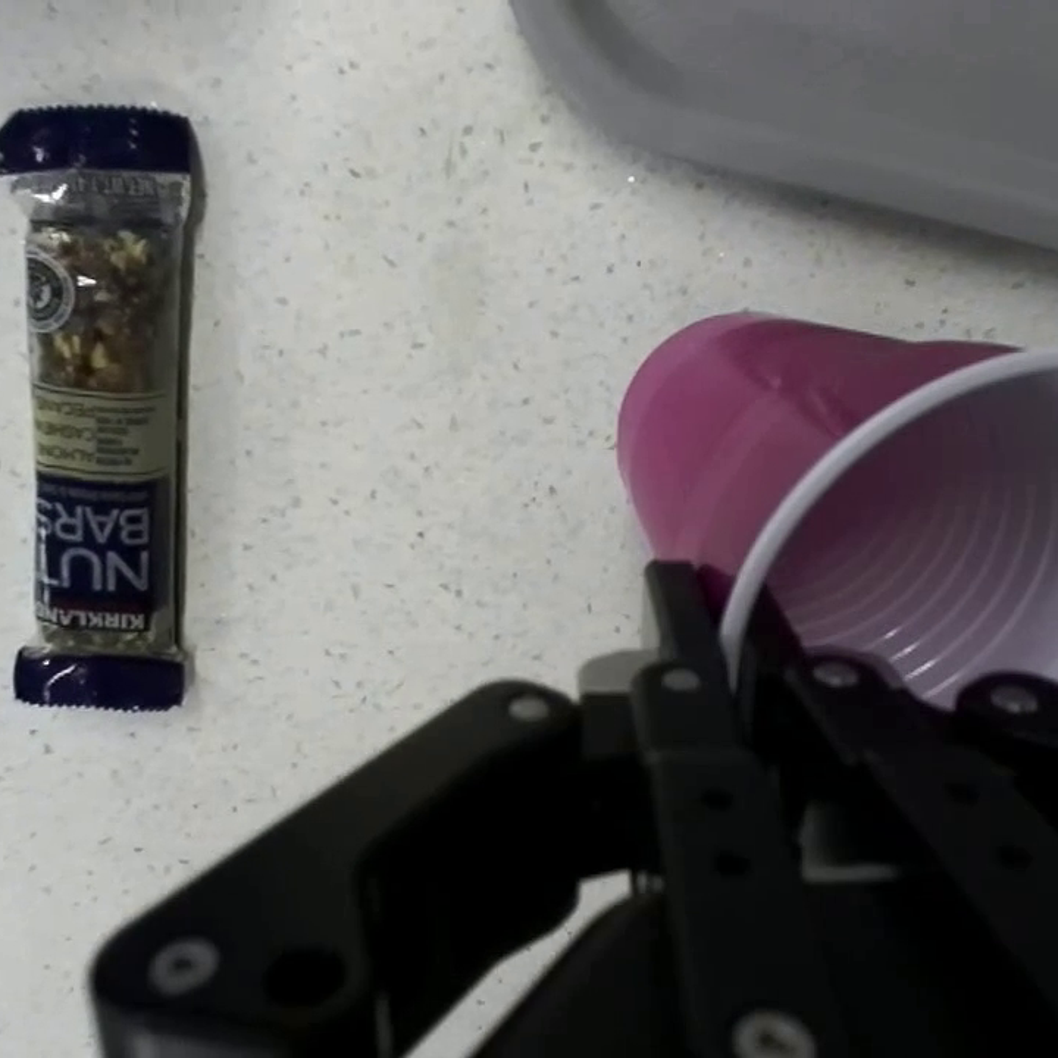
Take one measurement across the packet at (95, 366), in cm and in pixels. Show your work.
True size ≈ 15.9 cm
Edge pixels: (95, 108), (95, 706)
Size in the image = 706 − 108 = 598 px
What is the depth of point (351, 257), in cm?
27.5
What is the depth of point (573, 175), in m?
0.269
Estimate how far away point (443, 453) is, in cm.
29.6
